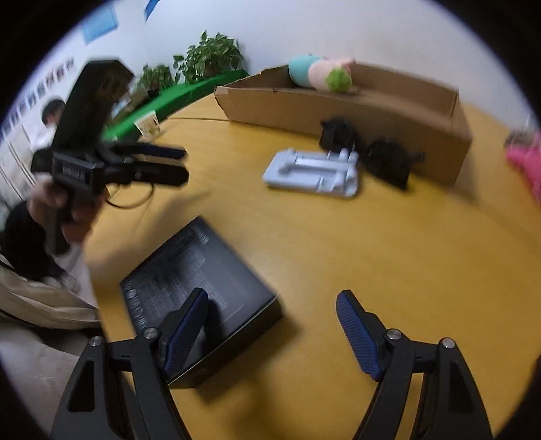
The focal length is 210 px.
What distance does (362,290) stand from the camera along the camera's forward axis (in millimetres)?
152

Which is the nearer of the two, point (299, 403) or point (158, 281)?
point (299, 403)

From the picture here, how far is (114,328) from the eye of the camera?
6.43 inches

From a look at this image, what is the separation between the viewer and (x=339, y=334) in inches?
5.34

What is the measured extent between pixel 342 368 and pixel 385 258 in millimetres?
100

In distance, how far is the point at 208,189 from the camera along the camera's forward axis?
0.266 metres

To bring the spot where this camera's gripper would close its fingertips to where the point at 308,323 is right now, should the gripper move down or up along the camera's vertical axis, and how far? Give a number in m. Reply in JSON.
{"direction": "down", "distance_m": 0.031}

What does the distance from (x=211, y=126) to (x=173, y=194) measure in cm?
22.7

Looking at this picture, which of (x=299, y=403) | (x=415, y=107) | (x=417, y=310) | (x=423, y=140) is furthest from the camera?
(x=415, y=107)

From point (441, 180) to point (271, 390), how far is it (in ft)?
0.945

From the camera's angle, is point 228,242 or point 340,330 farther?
point 228,242

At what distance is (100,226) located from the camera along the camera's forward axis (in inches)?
11.09

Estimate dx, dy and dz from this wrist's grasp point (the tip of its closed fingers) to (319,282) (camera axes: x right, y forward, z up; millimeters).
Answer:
(37, 35, -3)

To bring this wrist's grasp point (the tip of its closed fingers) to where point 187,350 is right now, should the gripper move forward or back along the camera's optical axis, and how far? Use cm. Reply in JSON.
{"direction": "back", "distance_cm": 4.9}

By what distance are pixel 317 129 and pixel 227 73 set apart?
1.244 meters

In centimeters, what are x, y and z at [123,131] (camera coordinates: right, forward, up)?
(-74.8, 75.2, 51.6)

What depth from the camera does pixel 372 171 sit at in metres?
0.216

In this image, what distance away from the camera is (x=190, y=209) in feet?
0.816

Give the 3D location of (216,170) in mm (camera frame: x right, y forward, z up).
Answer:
(-82, 290, 94)

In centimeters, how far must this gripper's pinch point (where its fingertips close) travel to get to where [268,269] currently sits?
5.1

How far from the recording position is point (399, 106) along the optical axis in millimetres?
342

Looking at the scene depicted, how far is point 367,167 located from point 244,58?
4.504 feet

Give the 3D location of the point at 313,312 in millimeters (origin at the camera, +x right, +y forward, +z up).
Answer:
(32, 150, -61)

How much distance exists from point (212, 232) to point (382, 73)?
557mm

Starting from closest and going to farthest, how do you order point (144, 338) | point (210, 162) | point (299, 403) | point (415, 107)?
1. point (144, 338)
2. point (299, 403)
3. point (210, 162)
4. point (415, 107)

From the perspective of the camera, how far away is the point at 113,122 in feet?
3.239

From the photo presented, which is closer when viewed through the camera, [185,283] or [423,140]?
[185,283]
